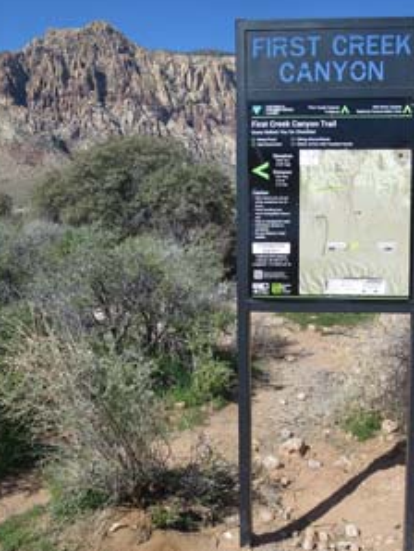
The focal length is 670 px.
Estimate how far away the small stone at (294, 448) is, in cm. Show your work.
Endpoints: (280, 448), (308, 448)
Real size: about 21.0 cm
Size in the image = 308 - 280 = 28 px
Depth = focal length * real size / size in the image = 670 * 21.0 / 28 = 502.5 cm
